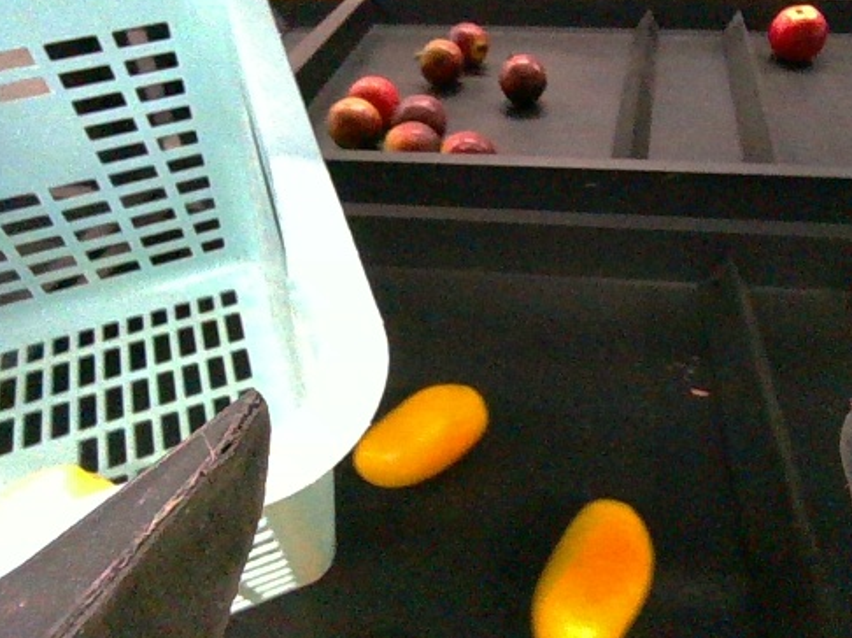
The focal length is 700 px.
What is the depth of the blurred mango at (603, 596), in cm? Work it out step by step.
True span ≈ 6.6 cm
Endpoints: (546, 568), (638, 614)
Span in pixels = sqrt((638 - 546)^2 + (614 - 568)^2) = 103 px
Depth = focal length * true span / span in pixels = 700 * 6.6 / 103 = 44.9 cm
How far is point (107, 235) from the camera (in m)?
0.40
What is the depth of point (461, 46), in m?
1.09
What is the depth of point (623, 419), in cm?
63.2
